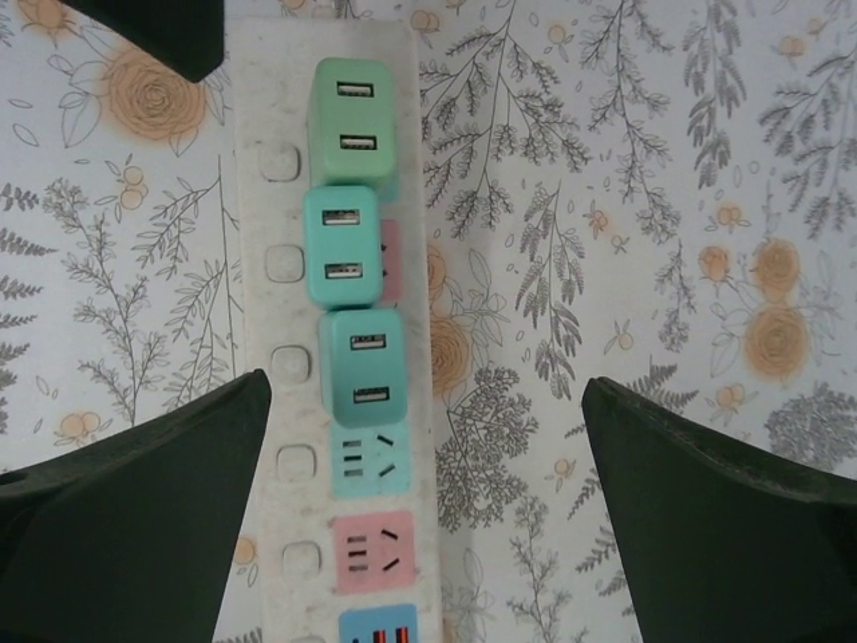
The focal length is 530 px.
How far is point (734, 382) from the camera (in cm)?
28.7
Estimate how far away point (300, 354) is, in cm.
21.9
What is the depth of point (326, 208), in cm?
17.5
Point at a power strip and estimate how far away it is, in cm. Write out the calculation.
Position in the image: (275, 215)
Edge pixels: (245, 332), (427, 330)
Size in pixels = √((427 - 245)² + (332 - 330)²) = 182 px
Actual size ≈ 7.6 cm
Distance = focal length · actual size / size in pixels = 530 · 7.6 / 182 = 22.1 cm
